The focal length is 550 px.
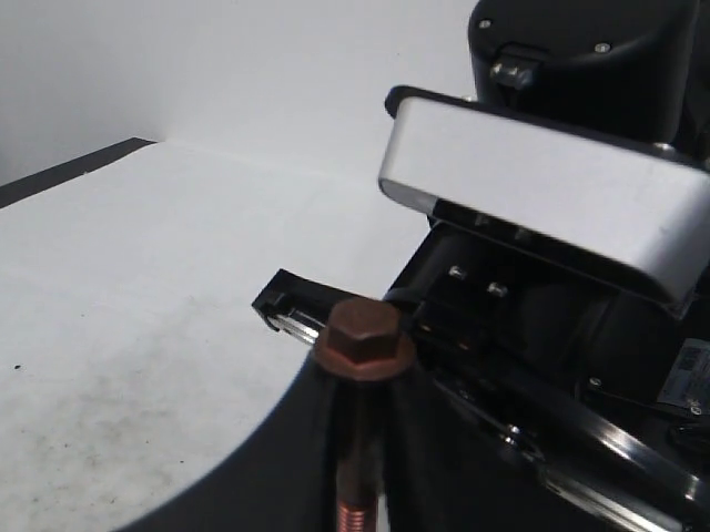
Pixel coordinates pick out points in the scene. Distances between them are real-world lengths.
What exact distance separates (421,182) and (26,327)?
1.406 feet

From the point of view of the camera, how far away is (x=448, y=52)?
2.242 ft

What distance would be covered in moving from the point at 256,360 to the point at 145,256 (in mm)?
199

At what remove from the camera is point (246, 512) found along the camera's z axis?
0.061 meters

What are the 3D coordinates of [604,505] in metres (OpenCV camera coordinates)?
(0.065, 0.069, 0.145)

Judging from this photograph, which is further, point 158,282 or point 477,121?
point 158,282

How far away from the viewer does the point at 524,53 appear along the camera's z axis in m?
0.157

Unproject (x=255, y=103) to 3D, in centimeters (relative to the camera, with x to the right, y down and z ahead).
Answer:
(-14.5, -20.2, 79.6)

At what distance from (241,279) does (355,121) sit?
323 mm

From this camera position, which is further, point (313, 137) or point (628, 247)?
point (313, 137)

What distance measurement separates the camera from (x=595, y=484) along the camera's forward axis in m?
0.143

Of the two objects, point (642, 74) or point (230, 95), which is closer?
point (642, 74)

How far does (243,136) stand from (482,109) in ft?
2.434

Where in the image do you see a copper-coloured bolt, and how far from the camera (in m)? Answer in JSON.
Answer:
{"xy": [357, 366], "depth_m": 0.104}

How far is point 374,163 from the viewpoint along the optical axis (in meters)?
0.775

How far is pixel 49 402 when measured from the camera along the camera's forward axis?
375mm

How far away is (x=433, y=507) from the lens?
0.064 metres

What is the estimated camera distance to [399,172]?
129mm
